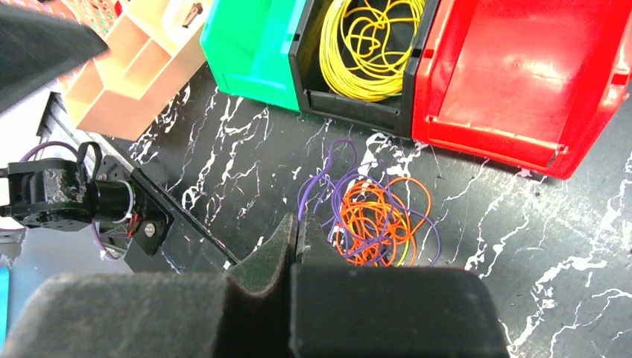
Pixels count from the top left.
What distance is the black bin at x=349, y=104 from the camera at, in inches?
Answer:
Around 11.8 inches
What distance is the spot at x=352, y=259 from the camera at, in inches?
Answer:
Around 12.9 inches
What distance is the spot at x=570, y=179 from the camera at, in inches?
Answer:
Around 10.1 inches
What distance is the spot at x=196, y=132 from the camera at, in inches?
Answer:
Around 17.8 inches
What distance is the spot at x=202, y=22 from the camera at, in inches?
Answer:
Around 16.1 inches
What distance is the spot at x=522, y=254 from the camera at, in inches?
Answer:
Around 10.5 inches
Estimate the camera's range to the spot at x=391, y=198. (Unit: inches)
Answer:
Around 12.5 inches
